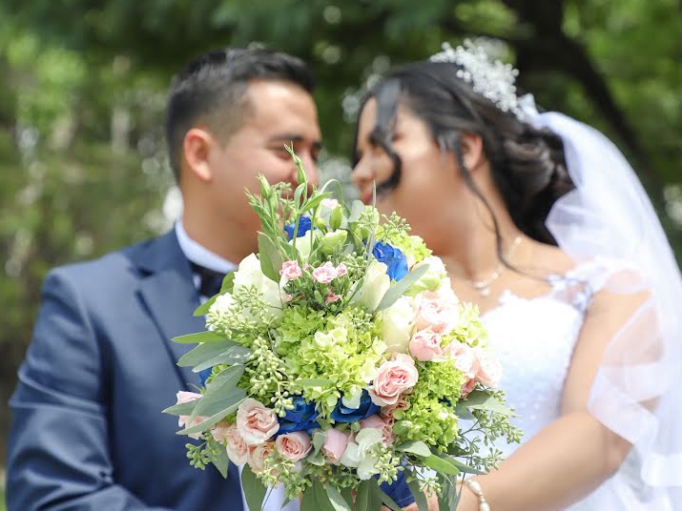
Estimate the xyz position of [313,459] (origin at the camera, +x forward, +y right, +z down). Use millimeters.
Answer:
(1984, -56, 414)

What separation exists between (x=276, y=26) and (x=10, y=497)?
13.4ft

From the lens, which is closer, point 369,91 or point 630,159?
point 369,91

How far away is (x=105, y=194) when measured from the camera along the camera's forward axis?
14.4 metres

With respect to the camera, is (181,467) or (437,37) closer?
(181,467)

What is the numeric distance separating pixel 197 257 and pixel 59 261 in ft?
47.5

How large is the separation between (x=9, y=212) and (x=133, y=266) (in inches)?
474

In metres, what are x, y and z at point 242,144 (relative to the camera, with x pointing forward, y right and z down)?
(3.06, -0.30, -0.35)

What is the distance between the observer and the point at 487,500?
94.1 inches

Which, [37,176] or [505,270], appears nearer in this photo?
[505,270]

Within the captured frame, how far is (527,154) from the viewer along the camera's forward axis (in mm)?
3339

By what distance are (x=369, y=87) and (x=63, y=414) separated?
1.47m

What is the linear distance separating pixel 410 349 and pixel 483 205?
1.27 m

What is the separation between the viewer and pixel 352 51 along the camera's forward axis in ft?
24.1

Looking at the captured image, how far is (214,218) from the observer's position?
3.10 m

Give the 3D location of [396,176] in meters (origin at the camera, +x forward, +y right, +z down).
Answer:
(2.96, 0.17, -0.24)

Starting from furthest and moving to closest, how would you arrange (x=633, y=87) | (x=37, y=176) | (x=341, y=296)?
(x=37, y=176) → (x=633, y=87) → (x=341, y=296)

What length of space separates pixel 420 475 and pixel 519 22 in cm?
673

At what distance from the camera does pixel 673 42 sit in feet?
35.9

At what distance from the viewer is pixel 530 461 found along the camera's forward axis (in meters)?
2.52

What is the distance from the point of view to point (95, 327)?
9.35 feet

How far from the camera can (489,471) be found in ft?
7.82

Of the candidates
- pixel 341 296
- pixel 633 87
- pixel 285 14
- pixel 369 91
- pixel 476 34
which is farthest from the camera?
pixel 633 87
